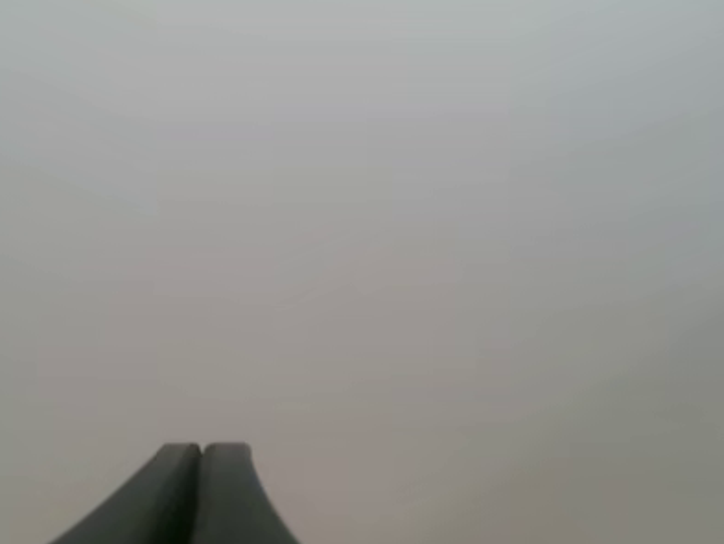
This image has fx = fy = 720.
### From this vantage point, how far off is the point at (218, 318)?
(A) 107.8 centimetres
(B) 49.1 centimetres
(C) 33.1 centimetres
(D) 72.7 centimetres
(B) 49.1 centimetres

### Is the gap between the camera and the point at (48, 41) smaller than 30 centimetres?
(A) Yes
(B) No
(B) No

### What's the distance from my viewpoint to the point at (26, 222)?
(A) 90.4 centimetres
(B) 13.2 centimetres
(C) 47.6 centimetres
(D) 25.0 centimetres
(C) 47.6 centimetres

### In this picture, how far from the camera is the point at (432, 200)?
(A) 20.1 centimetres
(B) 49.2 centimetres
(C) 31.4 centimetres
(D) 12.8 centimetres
(B) 49.2 centimetres

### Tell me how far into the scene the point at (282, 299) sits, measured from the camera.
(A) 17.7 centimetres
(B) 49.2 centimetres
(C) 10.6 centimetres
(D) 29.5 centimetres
(B) 49.2 centimetres

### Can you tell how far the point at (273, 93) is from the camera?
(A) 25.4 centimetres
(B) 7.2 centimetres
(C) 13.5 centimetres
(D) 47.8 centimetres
(D) 47.8 centimetres

